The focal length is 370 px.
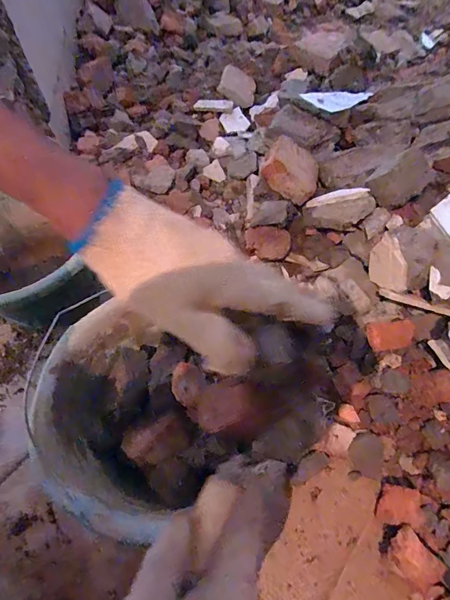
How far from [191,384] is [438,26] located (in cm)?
119.4

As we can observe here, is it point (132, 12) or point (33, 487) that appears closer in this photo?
point (33, 487)

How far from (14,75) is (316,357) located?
633 millimetres

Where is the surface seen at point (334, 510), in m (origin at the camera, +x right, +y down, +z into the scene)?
(0.139, 0.268, 0.473)

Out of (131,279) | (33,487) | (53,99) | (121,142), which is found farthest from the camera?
(121,142)

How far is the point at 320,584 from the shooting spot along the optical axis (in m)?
0.433

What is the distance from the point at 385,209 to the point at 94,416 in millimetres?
492

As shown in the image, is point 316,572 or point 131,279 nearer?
point 131,279

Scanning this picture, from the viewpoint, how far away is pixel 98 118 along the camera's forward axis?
80.2 cm

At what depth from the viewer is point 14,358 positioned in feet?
1.888

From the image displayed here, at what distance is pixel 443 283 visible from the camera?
0.453 meters

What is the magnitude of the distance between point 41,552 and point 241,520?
34.5 centimetres

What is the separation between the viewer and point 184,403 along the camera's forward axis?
410mm

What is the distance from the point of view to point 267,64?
857 mm

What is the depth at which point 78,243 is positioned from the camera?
23.5cm

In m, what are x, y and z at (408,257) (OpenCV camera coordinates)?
(0.234, -0.054, 0.473)

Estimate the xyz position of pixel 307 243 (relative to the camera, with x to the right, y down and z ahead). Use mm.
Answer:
(132, -91, 597)

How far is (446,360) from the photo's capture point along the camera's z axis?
471 millimetres

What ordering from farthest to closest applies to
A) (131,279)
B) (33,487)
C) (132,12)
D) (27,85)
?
(132,12), (27,85), (33,487), (131,279)

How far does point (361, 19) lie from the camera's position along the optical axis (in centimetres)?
102.0

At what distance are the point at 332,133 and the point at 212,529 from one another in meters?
0.632

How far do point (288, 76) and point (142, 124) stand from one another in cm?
33.7

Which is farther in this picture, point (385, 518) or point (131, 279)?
point (385, 518)
